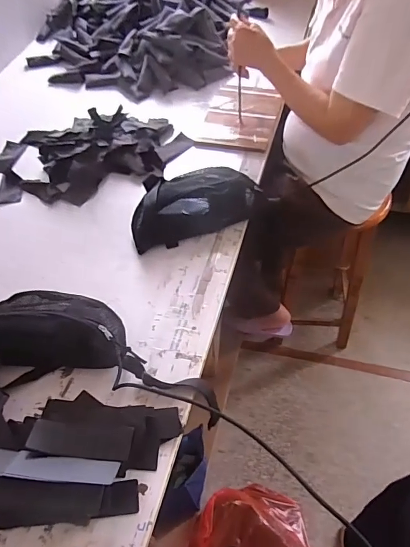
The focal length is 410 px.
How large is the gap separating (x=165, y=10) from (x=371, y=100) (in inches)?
31.08

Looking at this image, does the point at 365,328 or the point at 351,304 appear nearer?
the point at 351,304

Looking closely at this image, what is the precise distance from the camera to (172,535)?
3.247ft

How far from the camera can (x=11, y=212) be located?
957 millimetres

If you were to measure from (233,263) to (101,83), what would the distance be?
774 mm

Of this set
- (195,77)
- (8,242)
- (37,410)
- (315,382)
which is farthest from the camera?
(315,382)

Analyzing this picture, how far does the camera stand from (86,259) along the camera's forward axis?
86.1 centimetres

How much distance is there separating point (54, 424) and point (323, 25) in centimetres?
93.1

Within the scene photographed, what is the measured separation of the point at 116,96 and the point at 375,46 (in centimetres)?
74.1

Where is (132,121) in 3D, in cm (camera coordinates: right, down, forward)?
(-18.3, -37.5, 112.6)

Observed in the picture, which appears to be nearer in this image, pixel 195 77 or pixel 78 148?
pixel 78 148

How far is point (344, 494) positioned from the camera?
1.171 meters

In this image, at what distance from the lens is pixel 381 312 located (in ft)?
4.908

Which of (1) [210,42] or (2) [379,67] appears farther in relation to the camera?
(1) [210,42]

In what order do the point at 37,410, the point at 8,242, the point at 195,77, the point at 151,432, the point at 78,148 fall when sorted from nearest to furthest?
the point at 151,432 → the point at 37,410 → the point at 8,242 → the point at 78,148 → the point at 195,77

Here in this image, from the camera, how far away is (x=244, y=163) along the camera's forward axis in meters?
1.024

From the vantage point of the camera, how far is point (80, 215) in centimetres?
94.0

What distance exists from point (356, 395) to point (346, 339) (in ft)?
0.749

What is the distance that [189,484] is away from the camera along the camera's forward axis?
991mm

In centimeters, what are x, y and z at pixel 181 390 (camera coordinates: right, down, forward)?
(-3.8, 19.2, 64.0)

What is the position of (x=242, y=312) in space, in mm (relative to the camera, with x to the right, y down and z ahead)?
(119, 130, 1263)

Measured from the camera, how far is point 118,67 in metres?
1.288

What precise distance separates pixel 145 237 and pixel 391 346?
1.054 m
